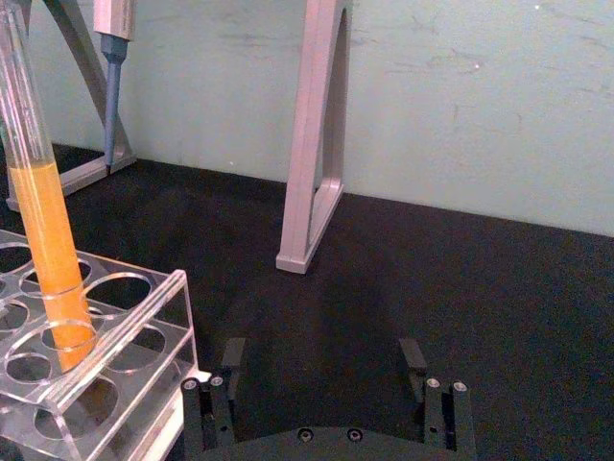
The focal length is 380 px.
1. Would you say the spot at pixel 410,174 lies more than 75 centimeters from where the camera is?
nope
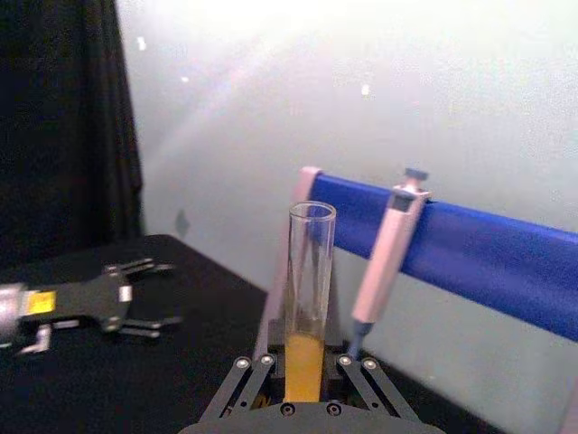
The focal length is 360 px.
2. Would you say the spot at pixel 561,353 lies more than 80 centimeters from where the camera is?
nope
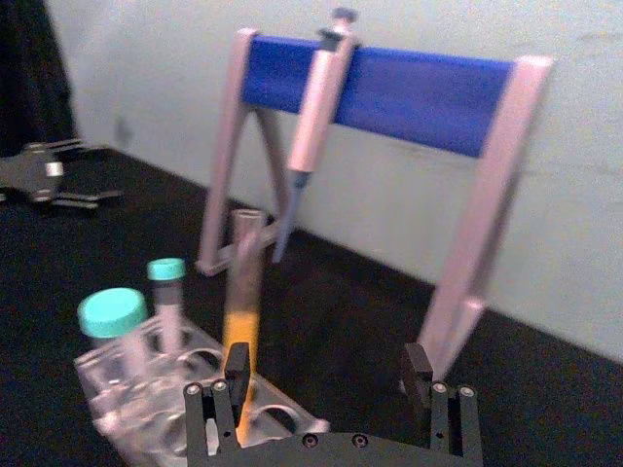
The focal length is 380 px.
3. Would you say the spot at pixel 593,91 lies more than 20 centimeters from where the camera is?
yep
